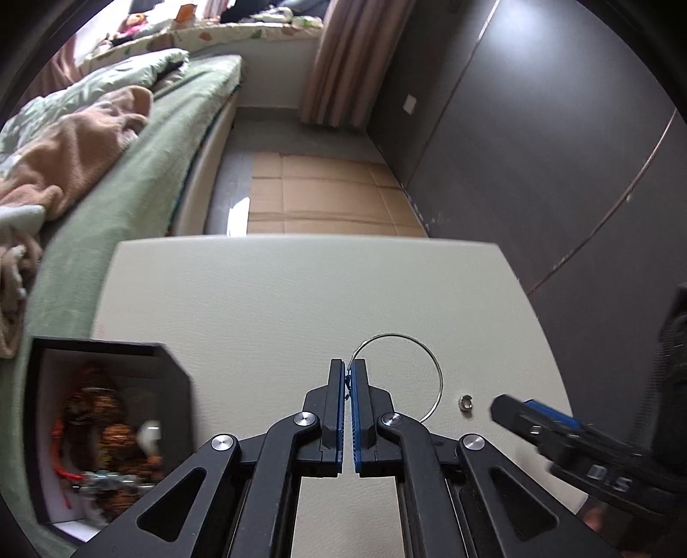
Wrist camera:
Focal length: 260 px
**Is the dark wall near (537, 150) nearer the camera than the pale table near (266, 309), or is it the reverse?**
the pale table

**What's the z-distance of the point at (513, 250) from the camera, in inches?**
24.4 in

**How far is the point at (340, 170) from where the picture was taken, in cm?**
111.0 cm

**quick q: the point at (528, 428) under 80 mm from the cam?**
no

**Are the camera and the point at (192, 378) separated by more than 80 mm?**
yes

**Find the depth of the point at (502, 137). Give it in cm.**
57.6 cm

